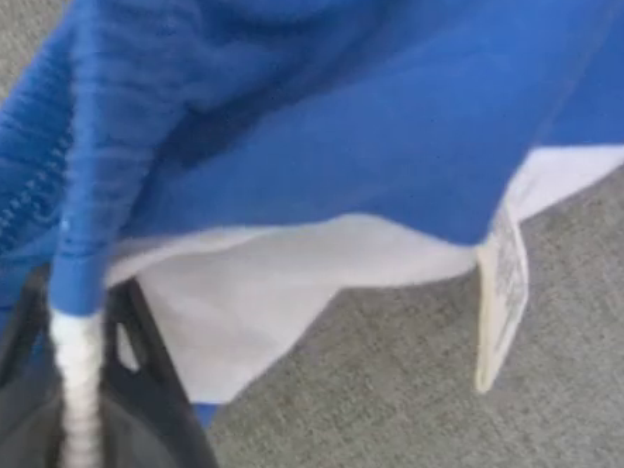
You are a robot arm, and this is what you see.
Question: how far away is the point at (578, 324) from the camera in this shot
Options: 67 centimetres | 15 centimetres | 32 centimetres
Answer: 15 centimetres

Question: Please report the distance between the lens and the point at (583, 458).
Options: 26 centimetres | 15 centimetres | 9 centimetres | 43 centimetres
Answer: 15 centimetres

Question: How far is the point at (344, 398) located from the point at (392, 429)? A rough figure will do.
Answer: 1 centimetre.

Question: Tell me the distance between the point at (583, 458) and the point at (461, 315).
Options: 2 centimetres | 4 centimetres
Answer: 4 centimetres

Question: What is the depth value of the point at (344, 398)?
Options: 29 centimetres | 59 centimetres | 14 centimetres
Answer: 14 centimetres

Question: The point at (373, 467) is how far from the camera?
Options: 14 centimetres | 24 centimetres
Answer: 14 centimetres

